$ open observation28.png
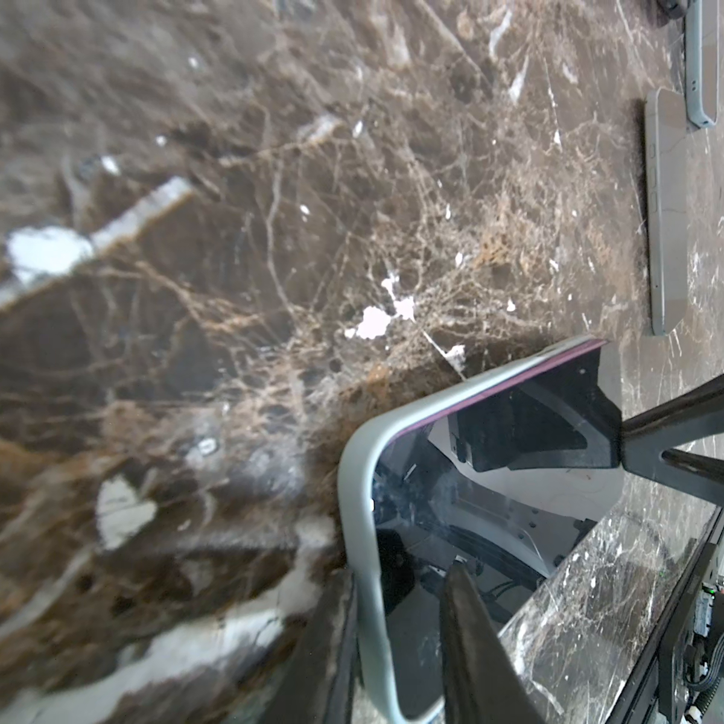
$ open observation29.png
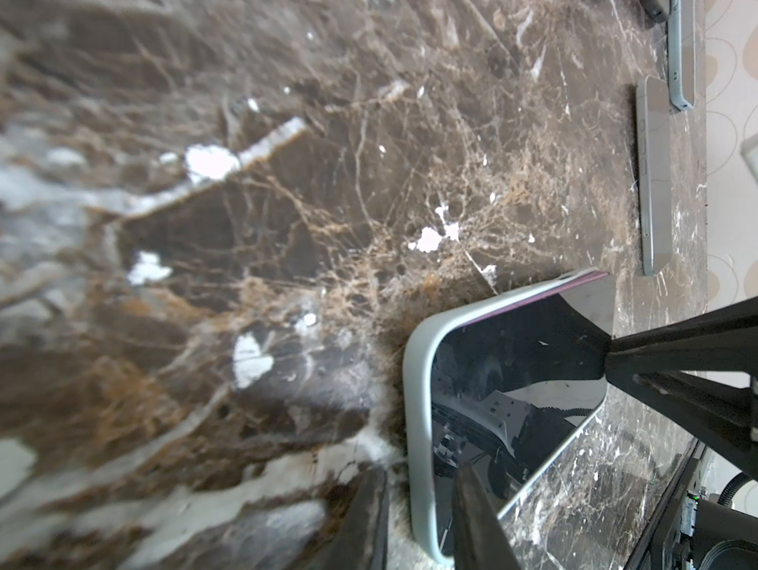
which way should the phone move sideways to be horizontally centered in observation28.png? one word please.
left
